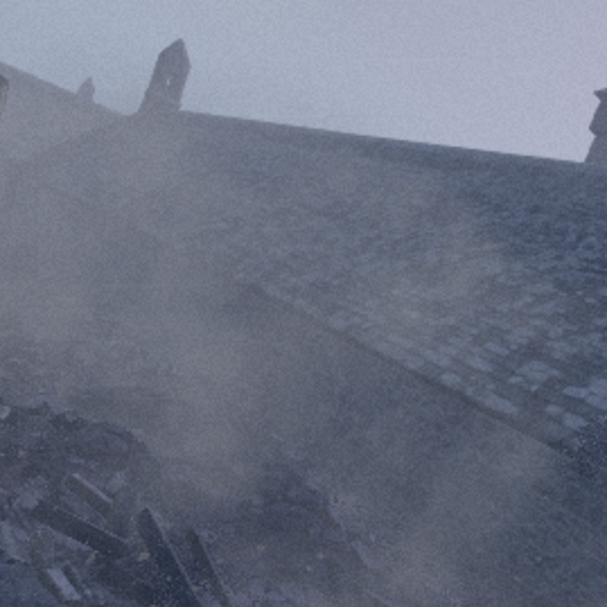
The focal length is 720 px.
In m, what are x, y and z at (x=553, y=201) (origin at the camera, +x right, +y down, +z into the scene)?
(6.45, -2.51, 18.86)

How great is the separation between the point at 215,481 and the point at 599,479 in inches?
226

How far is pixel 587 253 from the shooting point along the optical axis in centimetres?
1588

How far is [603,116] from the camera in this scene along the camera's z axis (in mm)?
33208

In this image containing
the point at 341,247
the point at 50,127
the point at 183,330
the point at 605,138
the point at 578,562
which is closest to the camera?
the point at 578,562

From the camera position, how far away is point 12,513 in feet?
27.7

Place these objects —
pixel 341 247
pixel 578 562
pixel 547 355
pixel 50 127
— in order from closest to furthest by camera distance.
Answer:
1. pixel 578 562
2. pixel 547 355
3. pixel 341 247
4. pixel 50 127

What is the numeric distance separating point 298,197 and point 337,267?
6.53 meters

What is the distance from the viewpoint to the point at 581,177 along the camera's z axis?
19845 millimetres

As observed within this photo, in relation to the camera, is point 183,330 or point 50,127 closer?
point 183,330

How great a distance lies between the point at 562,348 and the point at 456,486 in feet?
10.6

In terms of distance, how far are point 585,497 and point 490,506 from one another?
1.77m

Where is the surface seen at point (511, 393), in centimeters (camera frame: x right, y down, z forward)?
(365, 163, 1250)

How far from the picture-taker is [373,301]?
16.9m

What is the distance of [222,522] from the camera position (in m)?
9.64

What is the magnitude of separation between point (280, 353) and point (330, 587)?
958 centimetres

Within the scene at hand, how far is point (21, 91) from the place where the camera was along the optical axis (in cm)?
5441

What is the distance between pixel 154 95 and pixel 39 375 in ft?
112

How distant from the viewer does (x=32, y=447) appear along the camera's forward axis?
9977 mm

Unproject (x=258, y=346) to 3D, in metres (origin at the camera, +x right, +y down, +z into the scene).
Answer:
(-1.16, 1.20, 18.85)

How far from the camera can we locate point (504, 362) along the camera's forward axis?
1336 cm

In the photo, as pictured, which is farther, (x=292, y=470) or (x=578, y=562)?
(x=292, y=470)

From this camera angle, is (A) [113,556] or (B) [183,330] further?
(B) [183,330]
